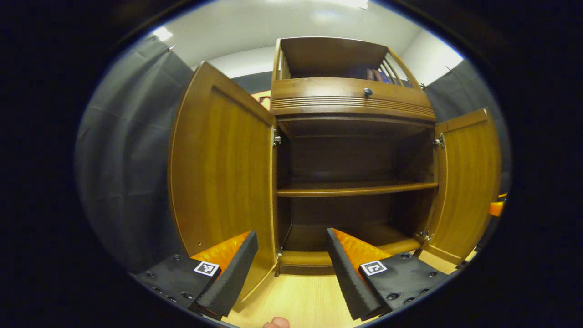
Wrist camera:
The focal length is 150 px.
1. what is distance between the surface at (278,65) and the surface at (324,120)
Answer in centimetres. Roughly is fine.
Approx. 32 centimeters
2. Is the surface at (261,152) less than 19 centimeters away from where the picture was taken? Reply YES or NO.
NO
3. How far is it from the surface at (283,93) over to the surface at (252,194), in centimetres? Roughly is fine.
Approx. 32 centimeters
4. Report the depth value at the surface at (278,65). Answer in centimetres. Roughly is fine.
Approx. 42 centimeters
5. Determine the distance from the surface at (261,152) to the surface at (242,181). Answer in centimetres. Roughly is fine.
Approx. 10 centimeters
6. Along the viewing direction, how far away is the surface at (283,93), in centimetres? Roughly is fine.
Approx. 37 centimeters
7. What is the range offset of the surface at (324,120) behind the surface at (242,181), in centimetres? Roughly is fine.
Approx. 13 centimeters
8. depth from camera for the surface at (185,161)
Answer in centimetres. Roughly is fine.
Approx. 12 centimeters
